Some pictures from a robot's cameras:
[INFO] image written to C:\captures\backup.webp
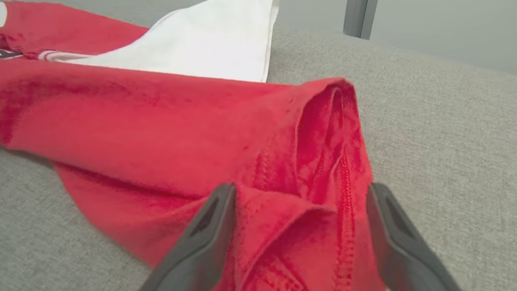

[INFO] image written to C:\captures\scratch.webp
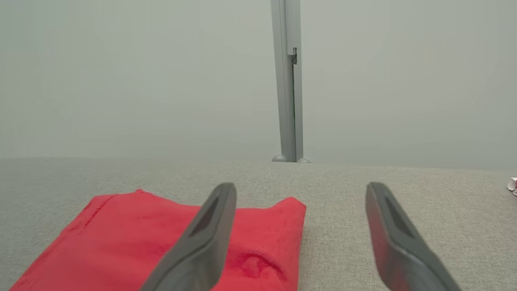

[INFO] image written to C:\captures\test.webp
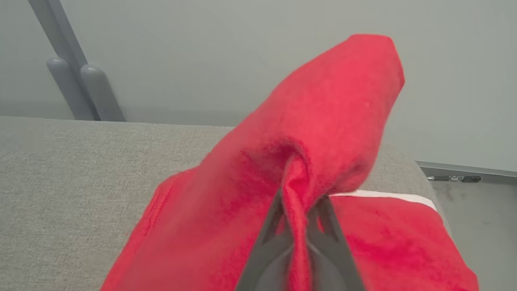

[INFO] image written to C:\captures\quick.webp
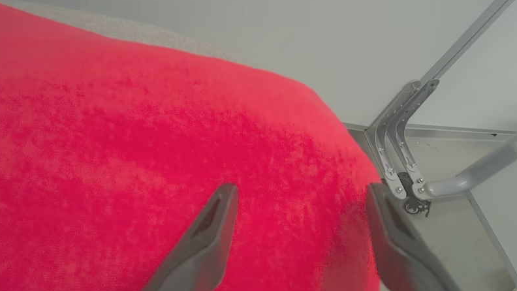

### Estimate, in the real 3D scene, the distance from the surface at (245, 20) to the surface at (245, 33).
2.4 cm

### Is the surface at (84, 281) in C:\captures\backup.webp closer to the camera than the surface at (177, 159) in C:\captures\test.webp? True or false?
True

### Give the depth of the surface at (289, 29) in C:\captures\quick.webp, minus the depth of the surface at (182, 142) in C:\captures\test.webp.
21.8 cm

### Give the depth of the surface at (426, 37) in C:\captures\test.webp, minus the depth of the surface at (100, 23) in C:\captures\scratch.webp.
-35.0 cm

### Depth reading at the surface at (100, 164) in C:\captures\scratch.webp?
54.8 cm

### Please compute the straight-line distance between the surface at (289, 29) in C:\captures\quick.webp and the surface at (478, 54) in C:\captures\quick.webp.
42.0 cm

